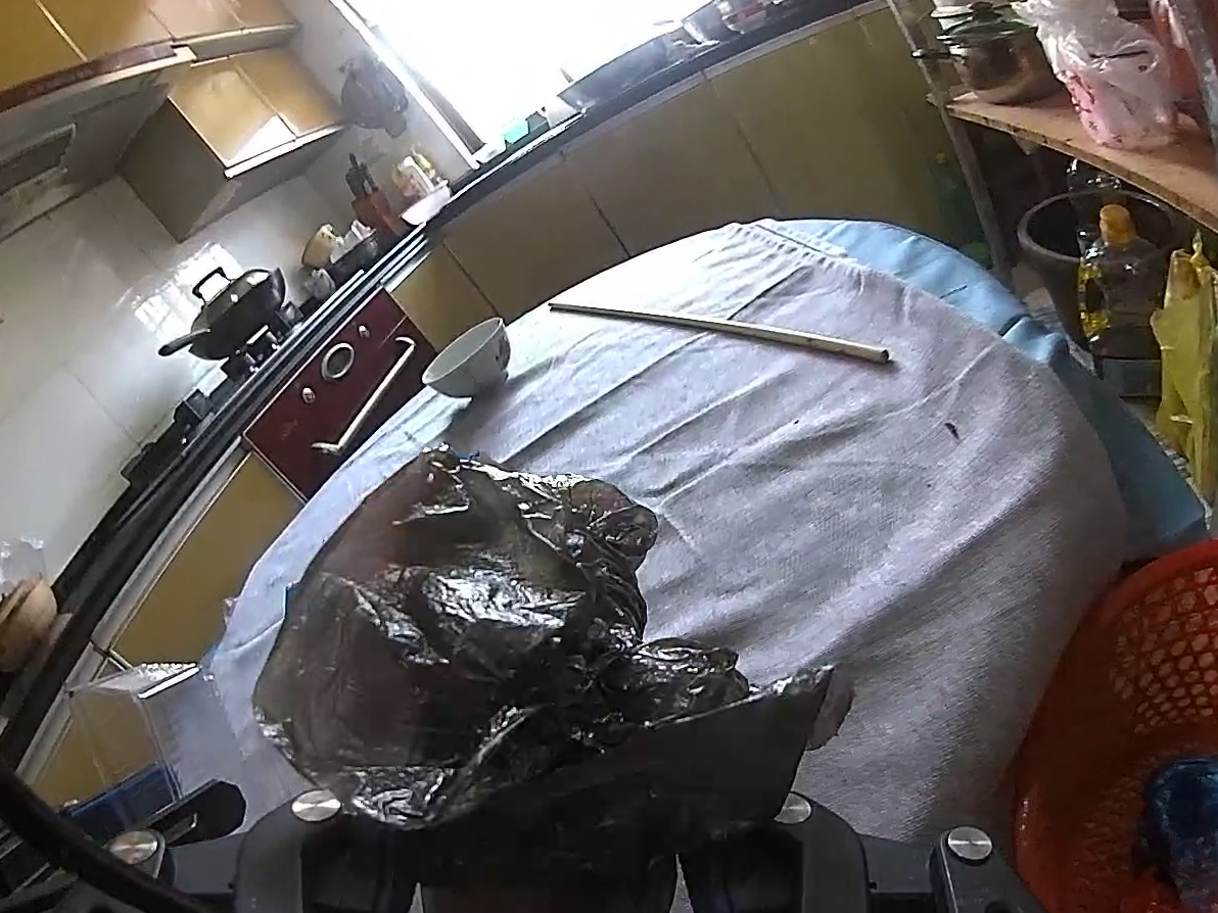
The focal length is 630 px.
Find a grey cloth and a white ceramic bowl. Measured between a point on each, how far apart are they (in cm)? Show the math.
Grey cloth: at (917, 523), depth ~ 24.9 cm
White ceramic bowl: at (473, 362), depth ~ 67.3 cm
Difference in the image plane ~ 30.3 cm
Depth difference = 67.3 - 24.9 = 42.4 cm
Total distance = sqrt(difference in the image plane**2 + depth difference**2) = sqrt(30.3**2 + 42.4**2) = 52.1 cm
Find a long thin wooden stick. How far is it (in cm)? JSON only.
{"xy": [564, 306], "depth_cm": 78.1}
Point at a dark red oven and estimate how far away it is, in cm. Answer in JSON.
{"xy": [366, 375], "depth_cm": 122.1}
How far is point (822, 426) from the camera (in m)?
0.334
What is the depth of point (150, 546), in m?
0.763
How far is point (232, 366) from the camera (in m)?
1.317
